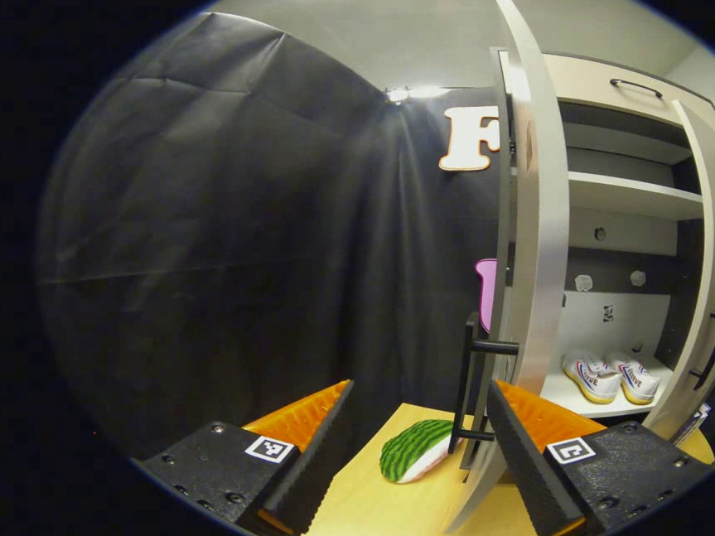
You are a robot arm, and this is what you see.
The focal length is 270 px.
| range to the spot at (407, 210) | 970 mm. |
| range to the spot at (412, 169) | 945 mm. |
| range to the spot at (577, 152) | 405 mm. |
